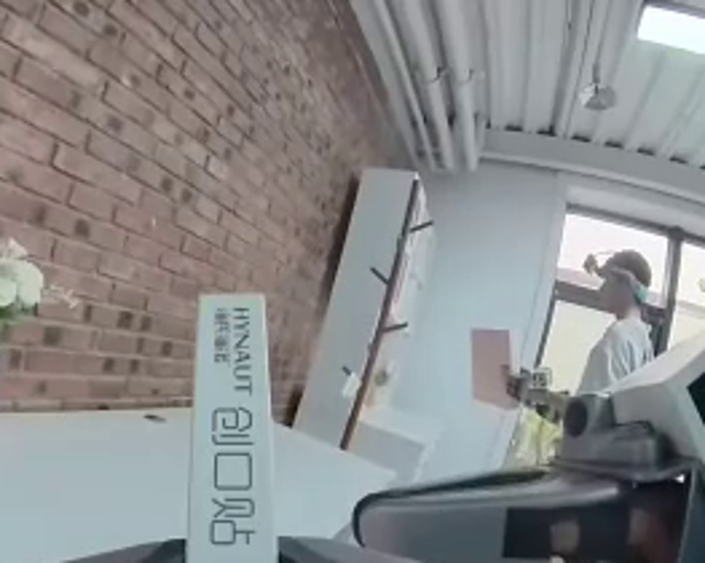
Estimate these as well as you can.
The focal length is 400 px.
**Question:** ok so the slim bandage box and the surface at column 229, row 124, which one is further away from the camera in this shot
(Use "absent" if it's out of view.)
**Answer:** The surface at column 229, row 124

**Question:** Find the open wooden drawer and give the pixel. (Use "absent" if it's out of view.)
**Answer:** absent

**Question:** Give me the depth of the surface at column 89, row 41. I need it in feet. Roughly is fine.
**Answer:** ~2 ft

**Question:** How far back from the lens is the surface at column 577, row 146? I need it in feet. Roughly is fine.
**Answer:** ~9 ft

